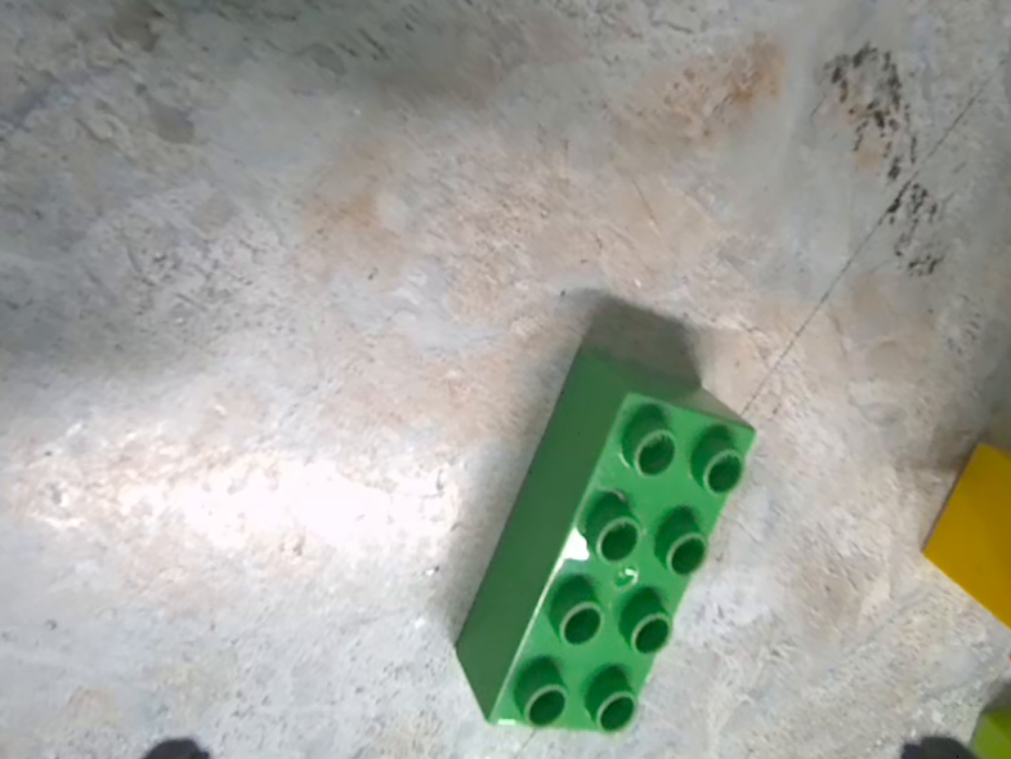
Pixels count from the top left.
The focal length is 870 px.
how wide the dark green brick is in m?
Close to 0.036 m.

I'm curious how long the dark green brick is. Give it in m.
Probably 0.065 m.

